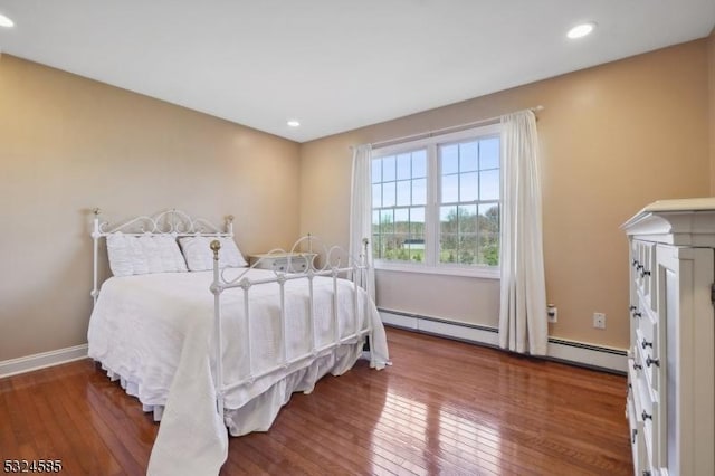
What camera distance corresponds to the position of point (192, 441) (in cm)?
152

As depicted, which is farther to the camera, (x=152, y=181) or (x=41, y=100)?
(x=152, y=181)

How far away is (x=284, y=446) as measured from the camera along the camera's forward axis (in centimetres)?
172

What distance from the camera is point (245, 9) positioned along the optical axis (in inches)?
79.8

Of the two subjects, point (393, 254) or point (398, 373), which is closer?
point (398, 373)

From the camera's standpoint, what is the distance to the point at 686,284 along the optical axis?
28.6 inches

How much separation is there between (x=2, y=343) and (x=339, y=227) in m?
3.26

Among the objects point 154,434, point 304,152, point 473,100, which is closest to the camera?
point 154,434

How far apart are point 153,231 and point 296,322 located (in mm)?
2060

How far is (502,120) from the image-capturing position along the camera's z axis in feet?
10.1

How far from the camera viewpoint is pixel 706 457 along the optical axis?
2.31ft

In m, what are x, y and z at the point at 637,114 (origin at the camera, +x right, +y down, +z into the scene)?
(2.13, -0.94, 2.54)

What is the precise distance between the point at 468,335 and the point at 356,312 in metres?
1.35

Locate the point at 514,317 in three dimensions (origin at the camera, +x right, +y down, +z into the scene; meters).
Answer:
(1.39, 0.71, 2.95)

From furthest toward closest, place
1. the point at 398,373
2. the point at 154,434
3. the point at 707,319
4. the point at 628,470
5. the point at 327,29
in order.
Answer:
the point at 398,373, the point at 327,29, the point at 154,434, the point at 628,470, the point at 707,319

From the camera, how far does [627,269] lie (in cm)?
256

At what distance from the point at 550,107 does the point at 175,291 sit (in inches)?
130

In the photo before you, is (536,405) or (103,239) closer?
(536,405)

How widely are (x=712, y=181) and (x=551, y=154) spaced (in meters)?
1.02

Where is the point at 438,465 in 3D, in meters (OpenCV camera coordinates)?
(0.39, 1.09, 1.59)

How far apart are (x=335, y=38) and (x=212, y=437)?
2.50 meters

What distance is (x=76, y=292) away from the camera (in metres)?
2.89

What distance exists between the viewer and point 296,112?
370 cm
